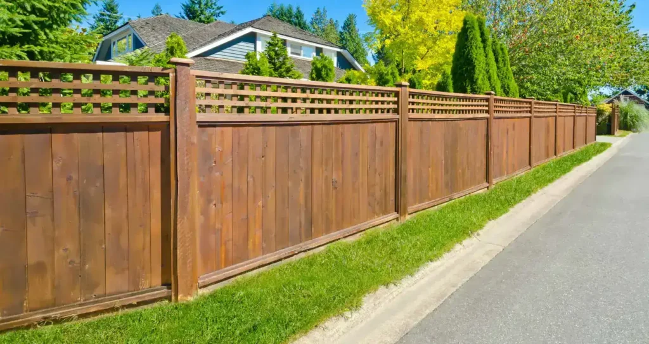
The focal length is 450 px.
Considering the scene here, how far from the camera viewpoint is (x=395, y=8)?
647 inches

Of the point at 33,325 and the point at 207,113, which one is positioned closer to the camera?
the point at 33,325

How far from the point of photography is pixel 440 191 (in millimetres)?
7160

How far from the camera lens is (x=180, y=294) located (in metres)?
3.58

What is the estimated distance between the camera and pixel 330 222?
199 inches

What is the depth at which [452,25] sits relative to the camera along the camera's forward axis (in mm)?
16312

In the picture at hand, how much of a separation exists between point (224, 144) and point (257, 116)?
0.43 meters

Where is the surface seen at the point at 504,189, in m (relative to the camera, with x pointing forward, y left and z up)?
(8.57, -3.43, -0.33)

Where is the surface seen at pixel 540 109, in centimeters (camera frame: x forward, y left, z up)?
(1201, -576, 166)

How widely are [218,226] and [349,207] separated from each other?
1907 millimetres

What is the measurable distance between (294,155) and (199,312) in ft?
5.87

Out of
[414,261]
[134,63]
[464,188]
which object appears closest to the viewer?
[414,261]

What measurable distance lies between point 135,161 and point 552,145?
1333cm

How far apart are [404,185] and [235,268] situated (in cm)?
298

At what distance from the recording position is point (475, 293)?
4102mm

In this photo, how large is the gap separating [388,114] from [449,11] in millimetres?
12484

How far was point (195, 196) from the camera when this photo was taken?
3596 mm

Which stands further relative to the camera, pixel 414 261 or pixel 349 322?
pixel 414 261

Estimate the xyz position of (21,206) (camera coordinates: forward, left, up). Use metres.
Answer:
(2.93, 1.97, -0.23)

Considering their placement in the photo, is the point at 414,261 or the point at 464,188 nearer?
the point at 414,261

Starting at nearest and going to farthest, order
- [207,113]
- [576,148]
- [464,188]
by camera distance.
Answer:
[207,113], [464,188], [576,148]

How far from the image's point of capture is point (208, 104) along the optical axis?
368 cm

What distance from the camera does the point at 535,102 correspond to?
451 inches
